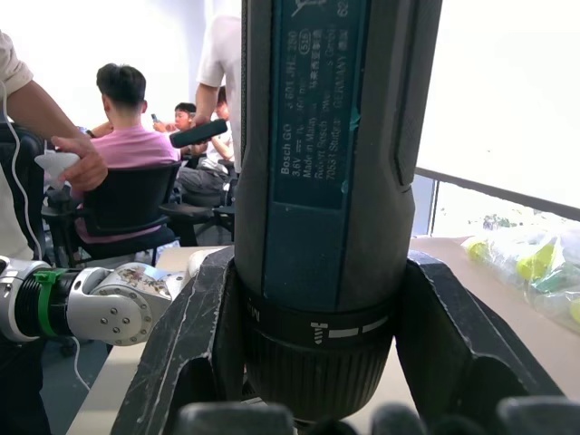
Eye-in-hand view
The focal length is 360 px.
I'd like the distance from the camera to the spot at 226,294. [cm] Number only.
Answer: 6.8
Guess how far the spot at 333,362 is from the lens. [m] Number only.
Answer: 0.074
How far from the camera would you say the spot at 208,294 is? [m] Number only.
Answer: 0.067
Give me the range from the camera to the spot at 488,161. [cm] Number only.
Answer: 97.9
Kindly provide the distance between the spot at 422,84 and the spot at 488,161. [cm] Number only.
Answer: 106.7
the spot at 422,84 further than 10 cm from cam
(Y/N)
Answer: N.
